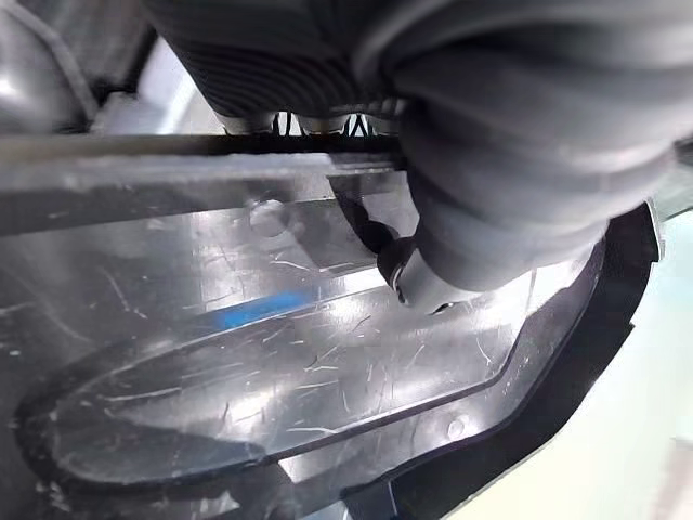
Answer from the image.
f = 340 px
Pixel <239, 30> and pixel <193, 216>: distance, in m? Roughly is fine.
roughly 0.06 m

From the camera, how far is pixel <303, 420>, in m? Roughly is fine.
Close to 0.16 m.

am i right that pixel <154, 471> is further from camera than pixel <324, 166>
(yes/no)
Yes

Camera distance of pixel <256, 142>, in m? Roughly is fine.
I'd estimate 0.10 m.

